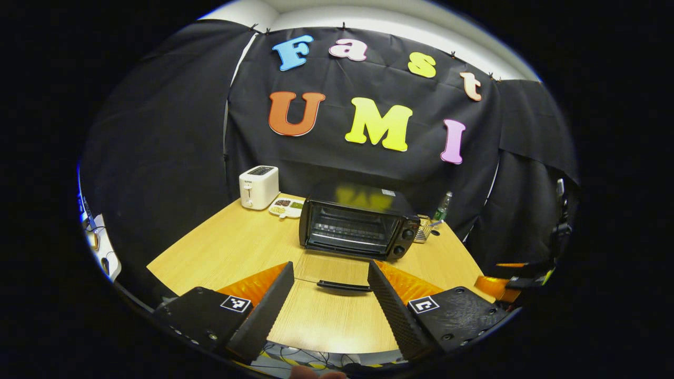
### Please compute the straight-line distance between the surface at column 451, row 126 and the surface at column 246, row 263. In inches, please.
About 44.1 in.

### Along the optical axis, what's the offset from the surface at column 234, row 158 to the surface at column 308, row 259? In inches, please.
About -14.3 in.

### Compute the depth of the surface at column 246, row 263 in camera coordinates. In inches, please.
About 14.6 in.

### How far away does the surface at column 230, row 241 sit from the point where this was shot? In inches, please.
About 16.8 in.

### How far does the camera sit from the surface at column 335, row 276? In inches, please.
About 15.7 in.

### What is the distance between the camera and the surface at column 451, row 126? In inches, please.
About 27.1 in.

